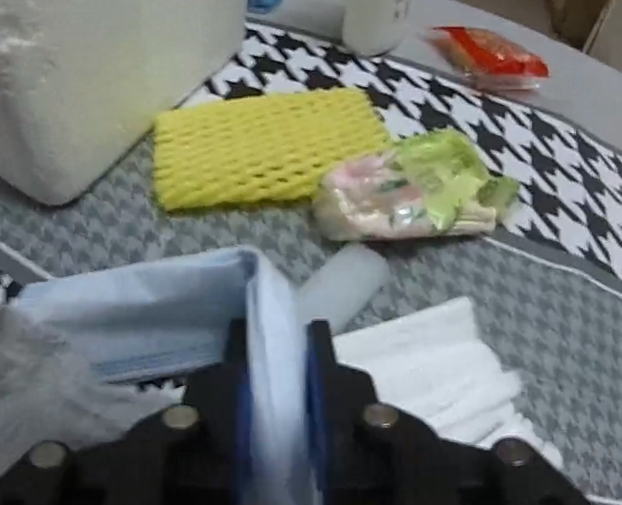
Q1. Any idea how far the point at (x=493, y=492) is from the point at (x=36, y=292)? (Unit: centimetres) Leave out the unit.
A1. 13.8

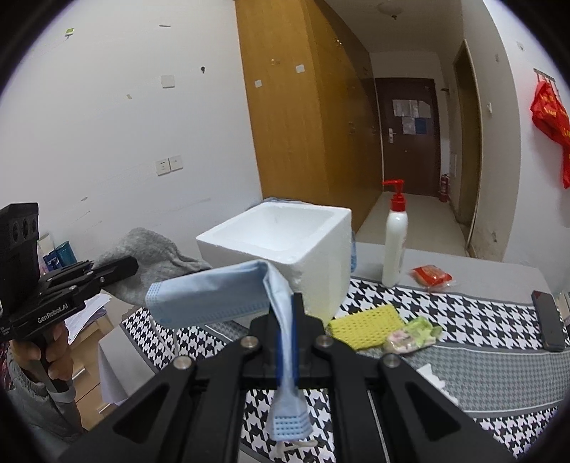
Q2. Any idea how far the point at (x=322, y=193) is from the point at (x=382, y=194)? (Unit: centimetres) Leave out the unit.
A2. 234.3

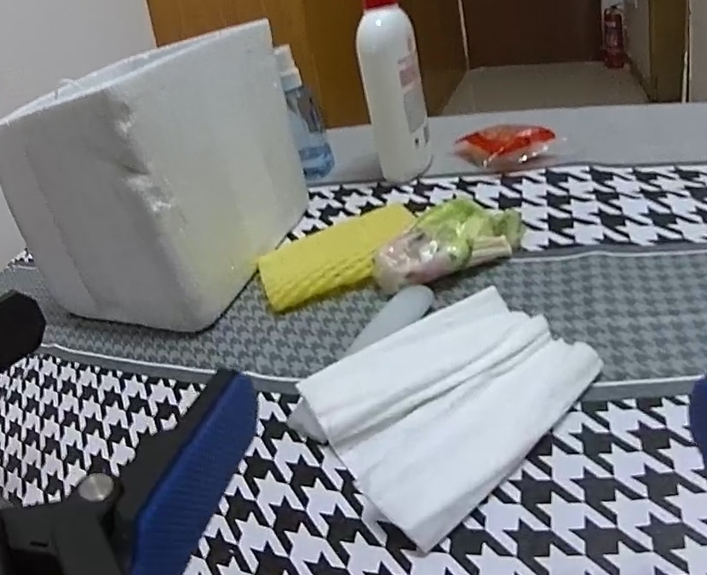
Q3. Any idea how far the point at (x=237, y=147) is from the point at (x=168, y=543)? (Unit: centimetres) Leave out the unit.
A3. 29.8

